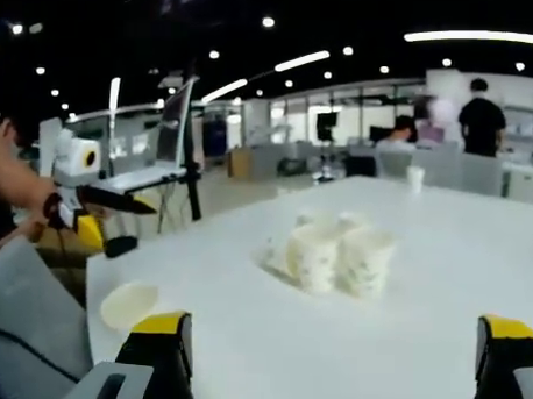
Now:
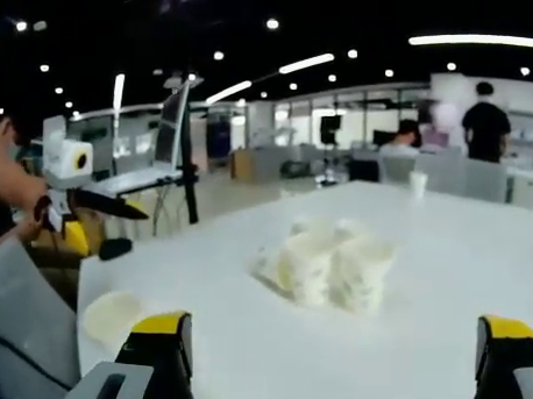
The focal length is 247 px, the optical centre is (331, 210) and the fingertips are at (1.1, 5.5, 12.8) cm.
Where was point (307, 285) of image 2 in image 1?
[314, 273]
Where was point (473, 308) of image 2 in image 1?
[471, 297]
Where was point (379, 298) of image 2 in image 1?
[383, 283]
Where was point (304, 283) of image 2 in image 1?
[311, 270]
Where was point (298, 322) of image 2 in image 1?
[304, 311]
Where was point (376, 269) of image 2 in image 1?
[380, 255]
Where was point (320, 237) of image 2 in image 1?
[325, 228]
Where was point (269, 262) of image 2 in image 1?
[277, 252]
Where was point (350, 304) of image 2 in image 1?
[356, 289]
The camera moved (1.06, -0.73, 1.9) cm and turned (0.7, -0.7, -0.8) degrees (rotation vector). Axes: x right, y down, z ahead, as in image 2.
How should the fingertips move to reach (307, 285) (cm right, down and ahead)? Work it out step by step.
In image 1: (314, 273)
Lens distortion: small
Corrected for the turn = (314, 273) rotated by (-0.7, 0.7, 0.8) degrees = (316, 276)
Parallax in x = 316 - 307 = 9 px, too small to triangulate
Depth ≈ 30.4 cm
Right of the camera ≈ -3.0 cm
Down from the camera ≈ 9.6 cm
From the fingertips = (right, down, depth) - fingertips = (-3.0, 9.6, 30.4) - (1.1, 5.5, 12.8) = (-4.1, 4.1, 17.6) cm
Would closing now pinch that exact spot? no
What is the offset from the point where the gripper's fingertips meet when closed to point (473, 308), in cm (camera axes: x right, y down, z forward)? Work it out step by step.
In image 1: (471, 297)
Lens distortion: too large to triangulate
Depth ≈ 28.5 cm
Right of the camera ≈ 19.8 cm
Down from the camera ≈ 13.8 cm
From the fingertips = (right, down, depth) - fingertips = (19.8, 13.8, 28.5) - (1.1, 5.5, 12.8) = (18.7, 8.3, 15.7) cm
Would closing now pinch that exact spot? no
